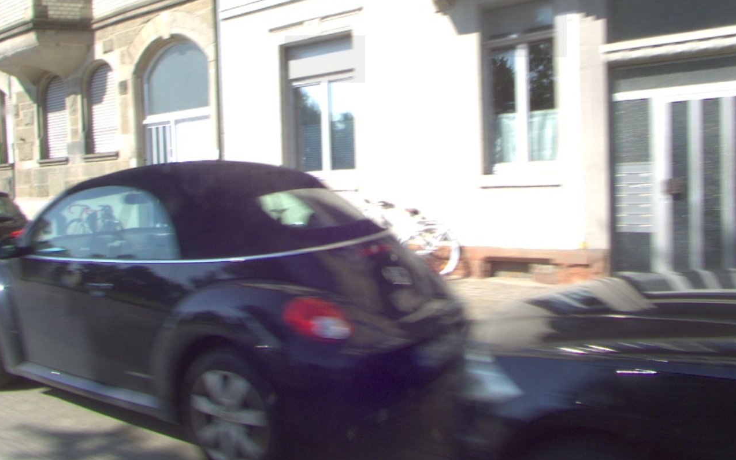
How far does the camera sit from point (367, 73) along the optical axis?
25.5 feet

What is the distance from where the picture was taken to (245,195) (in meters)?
3.08

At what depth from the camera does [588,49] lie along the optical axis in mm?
6309

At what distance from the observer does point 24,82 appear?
12.9m

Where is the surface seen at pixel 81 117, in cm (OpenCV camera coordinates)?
(-604, -227, 1169)

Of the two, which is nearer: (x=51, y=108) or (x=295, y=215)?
(x=295, y=215)

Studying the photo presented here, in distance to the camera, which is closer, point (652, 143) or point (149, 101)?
point (652, 143)

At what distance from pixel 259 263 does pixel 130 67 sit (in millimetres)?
9368

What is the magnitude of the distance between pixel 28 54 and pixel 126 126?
2.79 m

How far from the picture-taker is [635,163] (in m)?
6.39

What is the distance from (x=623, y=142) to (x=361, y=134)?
333cm

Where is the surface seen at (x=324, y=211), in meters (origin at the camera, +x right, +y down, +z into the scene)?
(-0.25, -0.10, 3.22)

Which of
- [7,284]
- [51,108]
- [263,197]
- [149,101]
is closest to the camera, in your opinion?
[263,197]

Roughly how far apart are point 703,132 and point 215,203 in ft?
17.5

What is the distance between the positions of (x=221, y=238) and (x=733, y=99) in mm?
5472

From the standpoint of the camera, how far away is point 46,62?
1130 cm

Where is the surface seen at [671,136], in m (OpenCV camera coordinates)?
(3.26, -0.98, 6.13)

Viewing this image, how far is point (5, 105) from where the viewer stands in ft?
45.2

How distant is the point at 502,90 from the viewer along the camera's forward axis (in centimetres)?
953

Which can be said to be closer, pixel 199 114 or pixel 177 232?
pixel 177 232

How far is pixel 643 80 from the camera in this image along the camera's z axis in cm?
626

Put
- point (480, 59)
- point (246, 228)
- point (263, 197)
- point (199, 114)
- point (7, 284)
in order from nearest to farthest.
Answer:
point (246, 228) < point (263, 197) < point (7, 284) < point (480, 59) < point (199, 114)

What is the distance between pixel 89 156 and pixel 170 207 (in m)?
9.83
